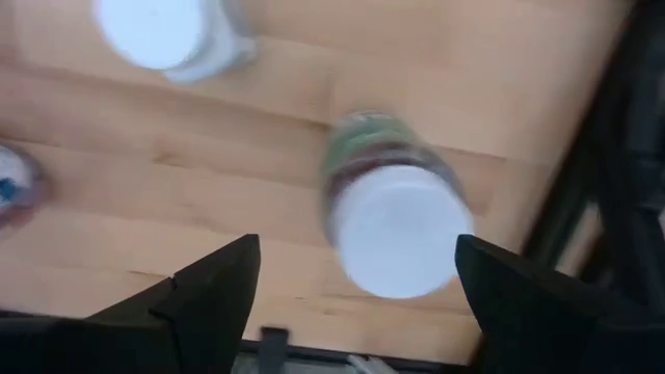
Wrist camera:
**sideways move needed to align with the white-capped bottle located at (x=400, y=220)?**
right: 1.6 cm

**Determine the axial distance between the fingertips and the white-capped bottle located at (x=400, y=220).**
1.9 cm

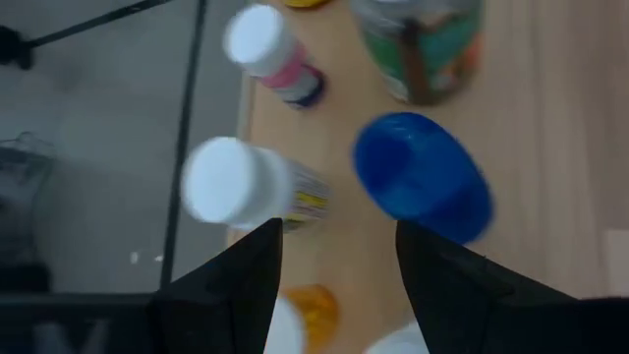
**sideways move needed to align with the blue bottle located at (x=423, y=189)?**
right: 2.9 cm

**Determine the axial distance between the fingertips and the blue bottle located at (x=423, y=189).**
1.3 cm

